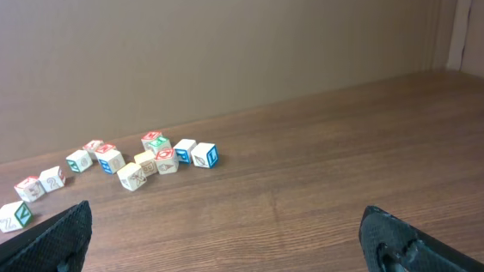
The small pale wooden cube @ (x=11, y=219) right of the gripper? No
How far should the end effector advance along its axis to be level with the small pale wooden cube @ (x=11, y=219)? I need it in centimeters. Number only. 23
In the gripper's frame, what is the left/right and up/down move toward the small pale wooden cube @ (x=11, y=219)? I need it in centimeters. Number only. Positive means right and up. (-31, -23)
